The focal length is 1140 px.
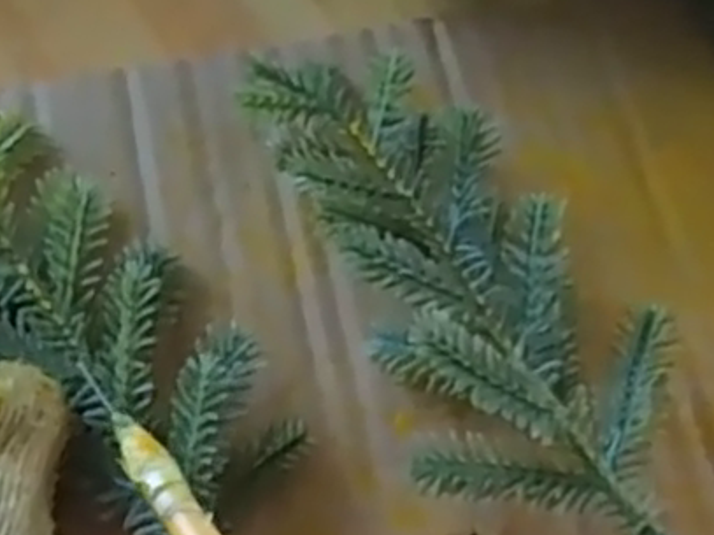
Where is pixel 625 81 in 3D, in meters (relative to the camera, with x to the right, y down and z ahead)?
(0.064, -0.045, 0.278)

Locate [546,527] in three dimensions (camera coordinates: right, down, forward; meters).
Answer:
(0.039, 0.053, 0.241)

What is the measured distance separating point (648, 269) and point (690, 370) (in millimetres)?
24

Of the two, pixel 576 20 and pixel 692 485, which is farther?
pixel 576 20

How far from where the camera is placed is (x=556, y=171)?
0.27 m

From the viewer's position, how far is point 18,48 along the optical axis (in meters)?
0.28

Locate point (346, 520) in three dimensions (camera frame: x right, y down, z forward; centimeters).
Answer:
(-0.2, 5.2, 23.8)

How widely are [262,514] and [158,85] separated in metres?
0.10

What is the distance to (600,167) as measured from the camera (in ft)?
0.88

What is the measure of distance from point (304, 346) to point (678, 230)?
8.8 cm

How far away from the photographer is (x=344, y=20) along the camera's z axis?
0.28m

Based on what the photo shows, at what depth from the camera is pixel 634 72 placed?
0.28m

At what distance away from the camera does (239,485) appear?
0.23 metres

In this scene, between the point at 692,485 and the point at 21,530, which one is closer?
the point at 21,530

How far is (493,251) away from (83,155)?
9.6 centimetres

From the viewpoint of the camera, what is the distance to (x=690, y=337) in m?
0.26

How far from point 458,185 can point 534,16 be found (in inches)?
2.58

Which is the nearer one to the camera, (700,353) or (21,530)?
(21,530)

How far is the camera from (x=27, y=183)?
0.25 meters

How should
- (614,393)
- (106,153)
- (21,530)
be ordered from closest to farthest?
(21,530)
(614,393)
(106,153)

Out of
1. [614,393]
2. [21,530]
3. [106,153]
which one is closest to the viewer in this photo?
[21,530]

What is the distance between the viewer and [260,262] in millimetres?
256
